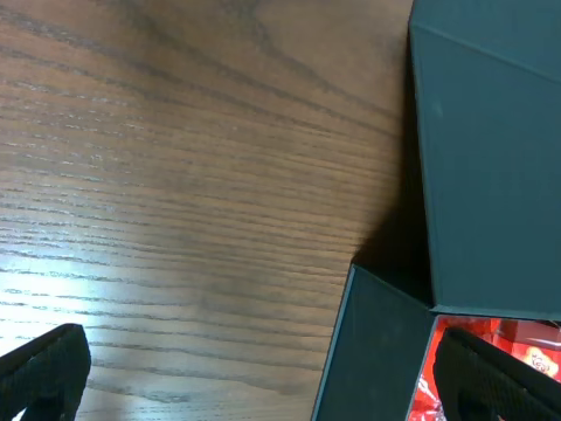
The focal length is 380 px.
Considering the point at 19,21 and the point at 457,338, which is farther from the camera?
the point at 19,21

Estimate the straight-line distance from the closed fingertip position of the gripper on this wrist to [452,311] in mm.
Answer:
145

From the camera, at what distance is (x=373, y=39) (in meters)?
0.25

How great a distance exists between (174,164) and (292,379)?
176mm

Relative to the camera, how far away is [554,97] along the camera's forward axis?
11.81 inches

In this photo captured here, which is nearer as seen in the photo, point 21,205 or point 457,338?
point 457,338

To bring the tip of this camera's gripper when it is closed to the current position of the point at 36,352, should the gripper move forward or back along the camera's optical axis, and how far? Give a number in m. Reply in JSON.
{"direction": "back", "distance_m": 0.022}

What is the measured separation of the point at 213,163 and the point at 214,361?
0.435ft

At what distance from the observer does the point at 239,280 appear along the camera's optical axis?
24.6 cm

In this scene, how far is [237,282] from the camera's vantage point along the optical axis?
0.808 ft

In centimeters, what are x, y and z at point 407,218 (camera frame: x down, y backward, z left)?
(0.6, -28.4, -9.2)

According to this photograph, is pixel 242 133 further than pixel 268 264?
No

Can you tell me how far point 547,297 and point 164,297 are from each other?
0.754ft

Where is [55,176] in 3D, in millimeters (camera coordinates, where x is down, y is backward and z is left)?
(-19, -196, 121)

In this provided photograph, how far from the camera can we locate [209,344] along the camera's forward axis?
0.25m

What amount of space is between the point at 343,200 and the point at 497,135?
0.11 meters

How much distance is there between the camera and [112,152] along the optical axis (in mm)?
204

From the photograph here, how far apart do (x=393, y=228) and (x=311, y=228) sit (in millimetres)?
66

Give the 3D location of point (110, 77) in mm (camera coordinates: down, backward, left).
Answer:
(-71, -196, 91)

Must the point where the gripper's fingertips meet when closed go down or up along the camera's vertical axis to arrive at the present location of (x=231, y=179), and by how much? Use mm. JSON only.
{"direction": "up", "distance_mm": 53}

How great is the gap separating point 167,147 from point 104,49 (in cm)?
6.0

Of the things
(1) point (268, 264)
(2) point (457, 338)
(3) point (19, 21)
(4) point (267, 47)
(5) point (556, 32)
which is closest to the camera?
(2) point (457, 338)

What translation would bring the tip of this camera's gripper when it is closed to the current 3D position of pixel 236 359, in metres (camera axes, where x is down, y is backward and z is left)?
(0.068, -0.163, 0.024)

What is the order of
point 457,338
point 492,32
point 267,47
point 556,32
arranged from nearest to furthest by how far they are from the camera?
point 457,338 → point 267,47 → point 492,32 → point 556,32

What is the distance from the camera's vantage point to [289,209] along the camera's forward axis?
249mm

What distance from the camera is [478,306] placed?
208 millimetres

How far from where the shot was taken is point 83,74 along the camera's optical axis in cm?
19.2
